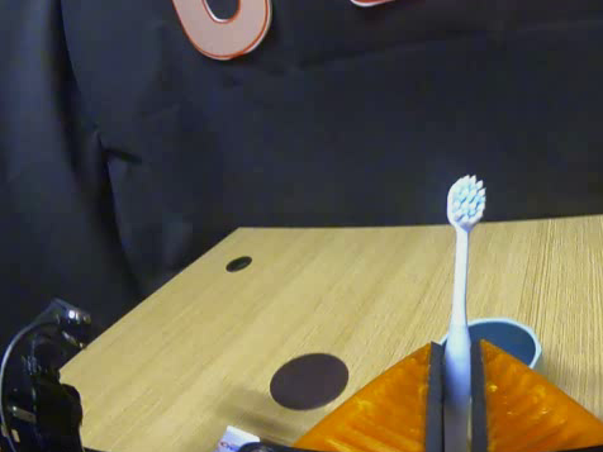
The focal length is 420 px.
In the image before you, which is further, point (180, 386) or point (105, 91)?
point (105, 91)

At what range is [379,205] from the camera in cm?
67.6

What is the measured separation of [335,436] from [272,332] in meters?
0.456

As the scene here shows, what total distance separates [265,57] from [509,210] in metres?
0.464

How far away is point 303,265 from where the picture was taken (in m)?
0.677

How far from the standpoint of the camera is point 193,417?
0.426 metres

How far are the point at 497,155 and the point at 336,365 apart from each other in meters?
0.368

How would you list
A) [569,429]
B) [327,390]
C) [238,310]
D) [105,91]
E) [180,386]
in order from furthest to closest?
[105,91], [238,310], [180,386], [327,390], [569,429]

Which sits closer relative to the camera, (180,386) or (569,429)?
(569,429)

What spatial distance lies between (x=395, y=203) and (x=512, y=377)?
0.562 meters

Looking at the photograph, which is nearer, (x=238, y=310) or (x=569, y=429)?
(x=569, y=429)

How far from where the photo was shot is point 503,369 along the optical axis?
0.113 meters

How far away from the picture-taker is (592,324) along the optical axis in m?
0.311

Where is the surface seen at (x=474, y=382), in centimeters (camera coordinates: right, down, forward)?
(4.8, 5.6, 10.8)

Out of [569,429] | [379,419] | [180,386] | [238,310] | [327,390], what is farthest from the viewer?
[238,310]

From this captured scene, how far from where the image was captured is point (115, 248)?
1.088 m

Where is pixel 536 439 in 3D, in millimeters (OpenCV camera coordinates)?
(48, 61, 73)

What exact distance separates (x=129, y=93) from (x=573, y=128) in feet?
3.008

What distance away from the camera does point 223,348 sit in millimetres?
537

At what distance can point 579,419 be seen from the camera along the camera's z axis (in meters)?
0.075

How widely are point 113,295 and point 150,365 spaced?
0.720 metres

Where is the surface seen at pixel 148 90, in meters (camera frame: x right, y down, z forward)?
(-0.365, -0.312, 0.823)

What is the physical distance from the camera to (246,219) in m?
0.928
